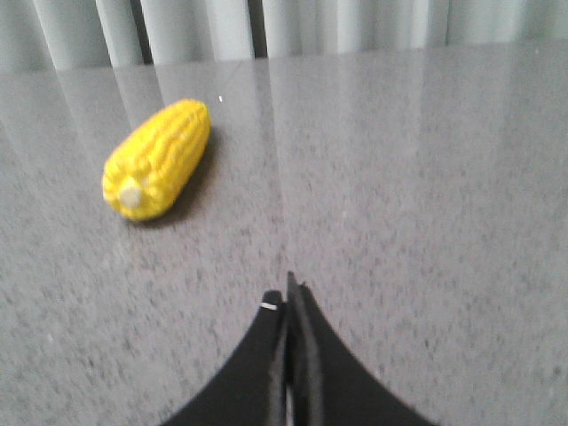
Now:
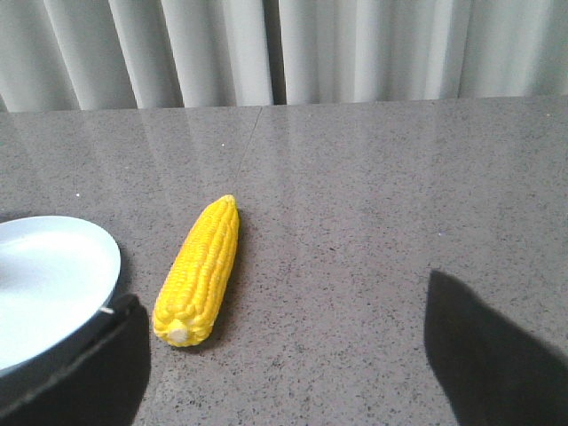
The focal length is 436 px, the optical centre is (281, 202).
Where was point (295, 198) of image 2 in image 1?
[274, 117]
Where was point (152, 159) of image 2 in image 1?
[123, 97]
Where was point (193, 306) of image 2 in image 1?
[148, 162]
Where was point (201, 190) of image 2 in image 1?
hidden
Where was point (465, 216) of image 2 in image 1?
[456, 119]
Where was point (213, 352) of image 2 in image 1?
[173, 226]
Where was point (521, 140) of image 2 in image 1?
[511, 70]
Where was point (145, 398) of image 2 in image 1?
[88, 266]
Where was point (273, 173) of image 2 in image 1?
[251, 102]
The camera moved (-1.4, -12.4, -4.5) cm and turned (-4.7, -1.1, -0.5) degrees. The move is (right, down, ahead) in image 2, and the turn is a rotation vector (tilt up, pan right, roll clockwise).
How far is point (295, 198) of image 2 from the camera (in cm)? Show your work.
Same point in image 1: (274, 117)
Lens distortion: small
Without the rotation = (274, 117) rotated by (4.7, 1.1, 0.5) degrees = (283, 79)
Disparity in y = 79 - 198 = -119 px
Pixels from centre = 79 - 202 = -123 px
Depth = (focal length × move down - pixels from centre × move ahead) / disparity = (436 × (-12.4) - (-123) × (-4.5)) / (-119) = (-5406.4 - 553.5) / (-119) = -5959.9 / (-119) = 50.1 cm
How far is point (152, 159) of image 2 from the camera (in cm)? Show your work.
Same point in image 1: (123, 97)
Lens distortion: small
Without the rotation = (123, 97) rotated by (4.7, 1.1, 0.5) degrees = (130, 58)
Disparity in y = 58 - 159 = -101 px
Pixels from centre = 58 - 202 = -144 px
Depth = (focal length × move down - pixels from centre × move ahead) / disparity = (436 × (-12.4) - (-144) × (-4.5)) / (-101) = (-5406.4 - 648) / (-101) = -6054.4 / (-101) = 59.9 cm
